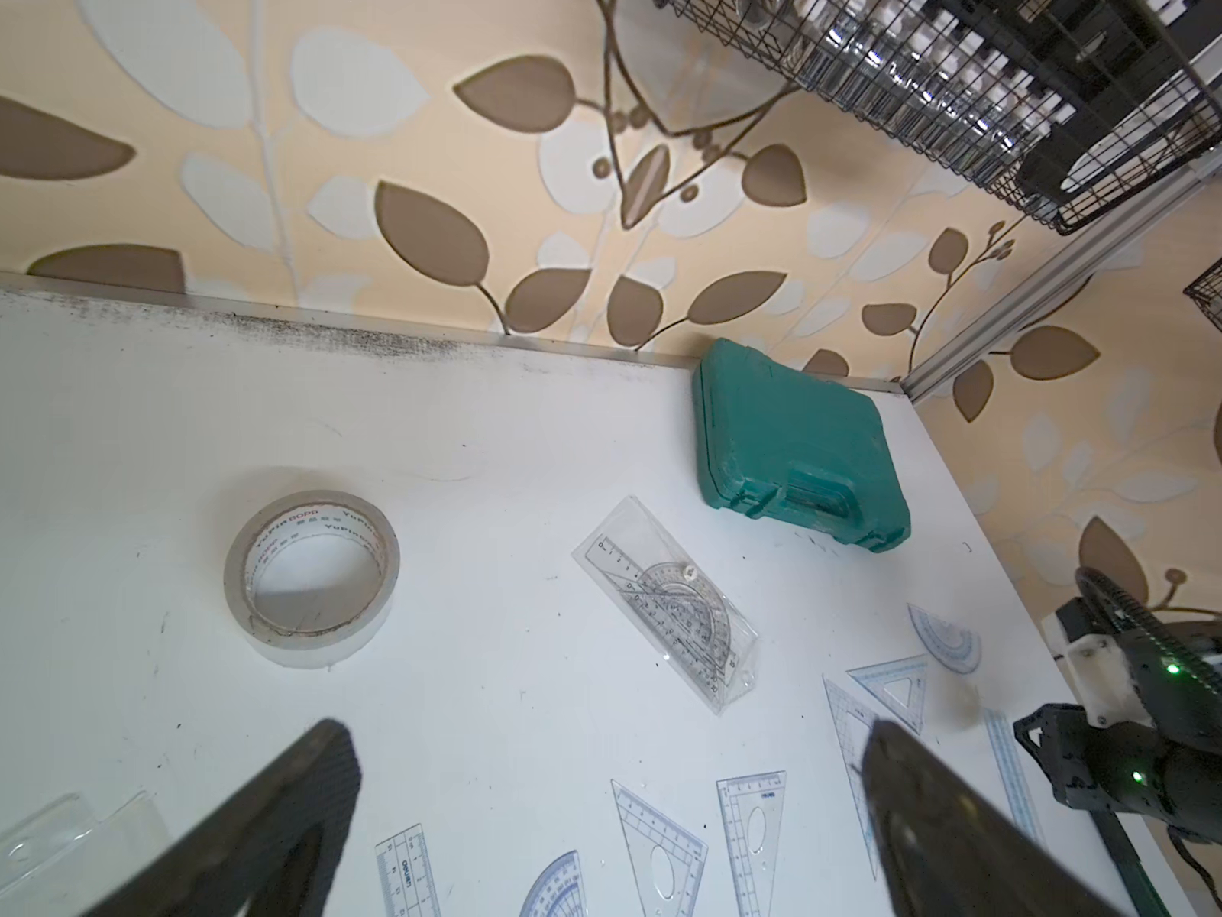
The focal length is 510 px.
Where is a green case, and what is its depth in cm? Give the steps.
Pixel: (791, 437)
Edge pixels: (696, 415), (896, 476)
Size in pixels = √((896 - 696)² + (476 - 415)²) = 209 px
True size ≈ 24.4 cm
Depth = focal length · true size / size in pixels = 510 · 24.4 / 209 = 59.5 cm
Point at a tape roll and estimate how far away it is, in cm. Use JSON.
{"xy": [313, 555], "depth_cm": 36.0}
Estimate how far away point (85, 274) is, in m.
0.407
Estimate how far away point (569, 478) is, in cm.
48.0
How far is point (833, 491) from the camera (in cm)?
55.4
